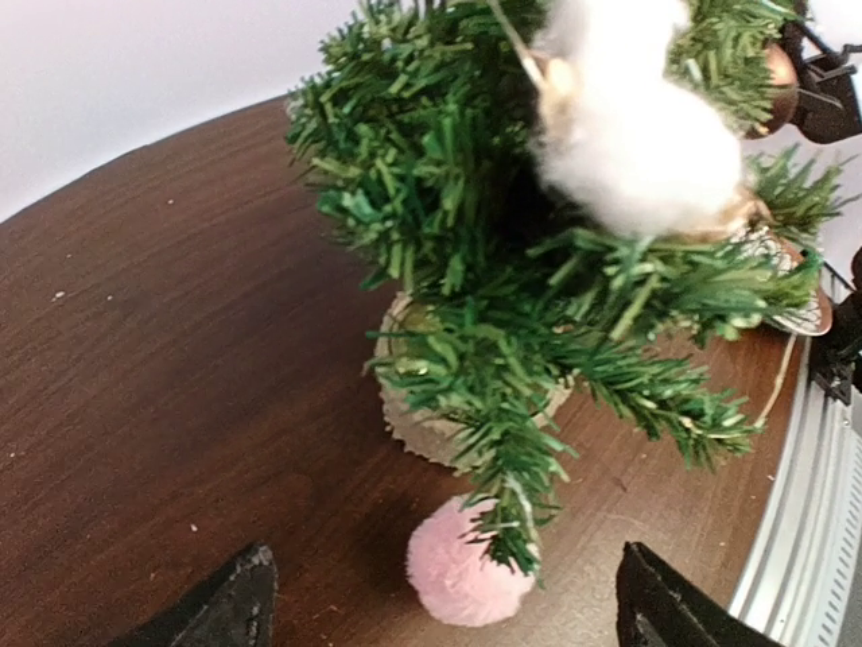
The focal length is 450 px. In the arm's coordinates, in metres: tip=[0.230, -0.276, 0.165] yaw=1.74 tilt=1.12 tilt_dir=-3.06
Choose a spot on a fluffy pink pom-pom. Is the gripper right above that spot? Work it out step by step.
Fluffy pink pom-pom: at (465, 589)
Where the gripper would land: (398, 617)
Offset right in the picture ≈ 0.023 m
Offset up in the picture ≈ 0.008 m
Picture right, in the arm's axes = (cos(yaw), sin(yaw)) = (cos(1.74), sin(1.74)) = (-0.168, 0.986)
Picture up, in the arm's axes = (-sin(yaw), cos(yaw)) = (-0.986, -0.168)
Move = offset right × picture right + offset up × picture up = 0.023 × (-0.168, 0.986) + 0.008 × (-0.986, -0.168) = (-0.012, 0.021) m
New position = tip + move = (0.230, -0.276) + (-0.012, 0.021) = (0.218, -0.255) m
Length of the move = √((-0.012)² + 0.021²) = 0.024 m
Lined up (within 0.02 m)? 0.024 ≥ 0.02, so no
